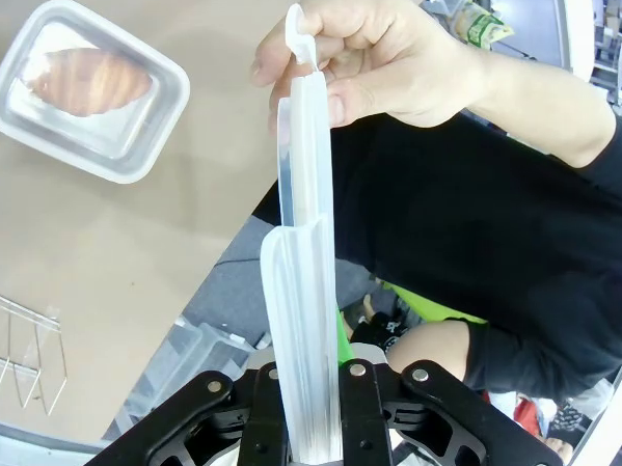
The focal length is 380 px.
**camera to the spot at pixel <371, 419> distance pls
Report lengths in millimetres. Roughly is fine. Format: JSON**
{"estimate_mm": 82}

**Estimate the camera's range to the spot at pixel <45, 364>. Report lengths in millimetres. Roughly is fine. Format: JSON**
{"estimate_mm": 398}

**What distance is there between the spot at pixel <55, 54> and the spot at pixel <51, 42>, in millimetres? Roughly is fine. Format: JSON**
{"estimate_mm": 21}

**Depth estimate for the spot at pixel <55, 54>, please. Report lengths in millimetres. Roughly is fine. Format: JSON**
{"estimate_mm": 281}

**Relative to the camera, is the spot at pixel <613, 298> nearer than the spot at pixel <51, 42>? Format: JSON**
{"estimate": false}

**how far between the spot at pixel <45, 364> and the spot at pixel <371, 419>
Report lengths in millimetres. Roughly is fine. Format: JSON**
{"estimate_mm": 506}

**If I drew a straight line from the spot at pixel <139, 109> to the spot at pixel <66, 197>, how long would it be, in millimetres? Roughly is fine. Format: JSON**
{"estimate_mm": 129}

